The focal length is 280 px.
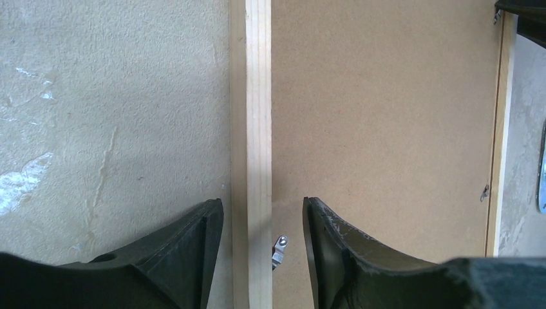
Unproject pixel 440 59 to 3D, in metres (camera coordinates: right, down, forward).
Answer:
(0.152, -0.091, 0.256)

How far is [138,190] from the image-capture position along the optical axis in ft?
0.429

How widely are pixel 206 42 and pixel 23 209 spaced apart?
0.354 feet

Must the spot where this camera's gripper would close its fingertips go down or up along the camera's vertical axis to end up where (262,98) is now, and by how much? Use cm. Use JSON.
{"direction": "up", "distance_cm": 5.6}

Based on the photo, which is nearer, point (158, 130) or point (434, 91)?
point (158, 130)

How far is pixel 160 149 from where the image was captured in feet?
0.441

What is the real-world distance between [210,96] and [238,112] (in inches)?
0.67

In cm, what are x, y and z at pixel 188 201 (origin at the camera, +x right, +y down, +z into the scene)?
(-4.6, 2.3, 14.4)

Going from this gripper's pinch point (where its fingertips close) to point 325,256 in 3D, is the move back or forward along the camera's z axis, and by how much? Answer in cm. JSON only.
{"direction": "back", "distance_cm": 5.4}

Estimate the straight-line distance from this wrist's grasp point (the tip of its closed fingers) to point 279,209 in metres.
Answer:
0.027

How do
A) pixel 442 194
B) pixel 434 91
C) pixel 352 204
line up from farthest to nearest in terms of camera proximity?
pixel 442 194, pixel 434 91, pixel 352 204

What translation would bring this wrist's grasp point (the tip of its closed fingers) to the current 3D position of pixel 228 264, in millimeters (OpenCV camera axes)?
(-21, 37, 11)

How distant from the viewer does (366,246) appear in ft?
0.268

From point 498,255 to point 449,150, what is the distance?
20.5 cm

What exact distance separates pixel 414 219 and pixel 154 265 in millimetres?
250

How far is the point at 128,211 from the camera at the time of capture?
0.129 meters

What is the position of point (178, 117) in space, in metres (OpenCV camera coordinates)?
(-0.049, -0.020, 0.138)

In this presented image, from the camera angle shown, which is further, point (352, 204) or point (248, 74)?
point (352, 204)

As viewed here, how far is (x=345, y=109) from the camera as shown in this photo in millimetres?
196

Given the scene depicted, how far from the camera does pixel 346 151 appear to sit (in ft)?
0.657

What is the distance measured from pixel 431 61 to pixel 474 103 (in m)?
0.099

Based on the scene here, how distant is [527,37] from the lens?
30.2 cm

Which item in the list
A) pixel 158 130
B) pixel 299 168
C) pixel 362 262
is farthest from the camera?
pixel 299 168

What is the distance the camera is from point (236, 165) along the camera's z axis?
0.151m

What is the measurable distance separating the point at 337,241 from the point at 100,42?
0.125 metres

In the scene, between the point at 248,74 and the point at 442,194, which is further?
the point at 442,194

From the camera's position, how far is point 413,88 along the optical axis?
0.238 metres
